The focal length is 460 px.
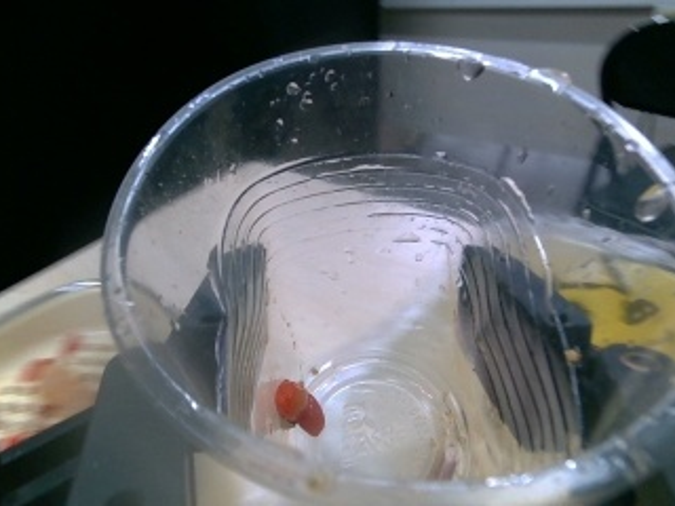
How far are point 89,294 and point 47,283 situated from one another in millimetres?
289

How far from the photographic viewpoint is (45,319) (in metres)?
0.257

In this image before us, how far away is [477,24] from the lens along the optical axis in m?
1.547

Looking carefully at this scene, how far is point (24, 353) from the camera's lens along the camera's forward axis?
0.252m

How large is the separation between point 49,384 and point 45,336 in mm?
31

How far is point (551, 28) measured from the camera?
141.5cm

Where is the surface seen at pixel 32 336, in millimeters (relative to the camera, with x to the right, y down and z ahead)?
(-174, 48, 254)

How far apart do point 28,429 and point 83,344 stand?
0.054 m

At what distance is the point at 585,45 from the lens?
137.6 cm

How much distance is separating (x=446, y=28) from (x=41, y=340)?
5.550ft

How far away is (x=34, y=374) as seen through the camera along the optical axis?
0.246m

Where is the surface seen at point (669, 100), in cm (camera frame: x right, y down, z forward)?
(56.8, -26.2, 79.8)

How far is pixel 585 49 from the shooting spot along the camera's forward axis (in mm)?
1382

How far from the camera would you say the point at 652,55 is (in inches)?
30.72

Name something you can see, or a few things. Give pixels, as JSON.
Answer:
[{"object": "clear plastic cup", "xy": [382, 243]}]
